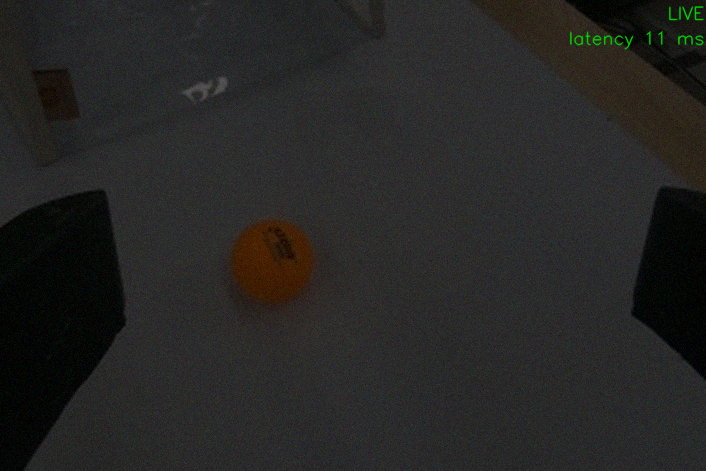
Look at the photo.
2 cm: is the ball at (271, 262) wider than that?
Yes.
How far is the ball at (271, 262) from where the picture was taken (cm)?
Roughly 24 cm.
